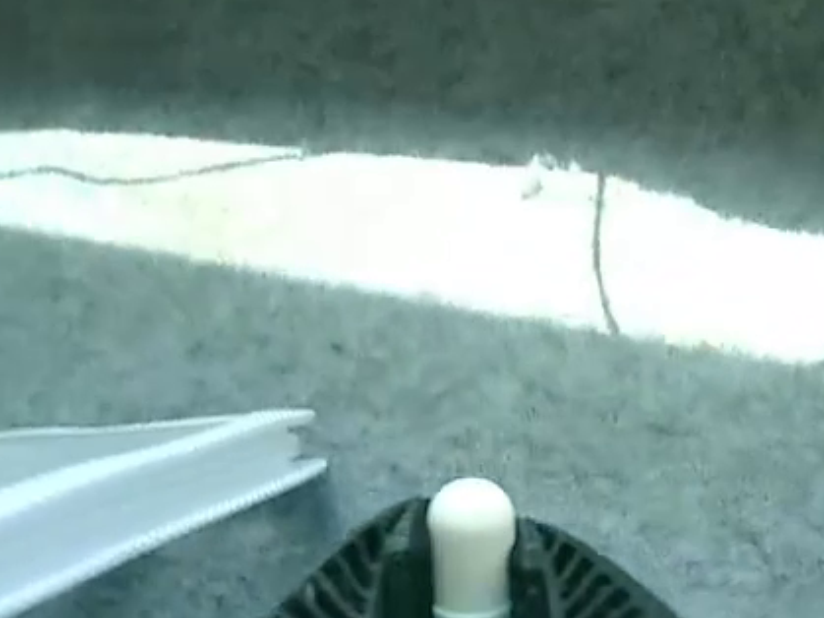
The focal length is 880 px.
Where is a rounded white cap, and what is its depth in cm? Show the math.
Position in the image: (470, 546)
Endpoints: (467, 478), (480, 613)
Size in the image = sqrt((480 - 467)**2 + (613 - 478)**2) = 136 px
Physical size ~ 1.8 cm
Depth = focal length * physical size / size in the image = 880 * 1.8 / 136 = 11.6 cm
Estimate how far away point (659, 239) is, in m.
0.30
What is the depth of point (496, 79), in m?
0.35
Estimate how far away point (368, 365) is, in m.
0.29
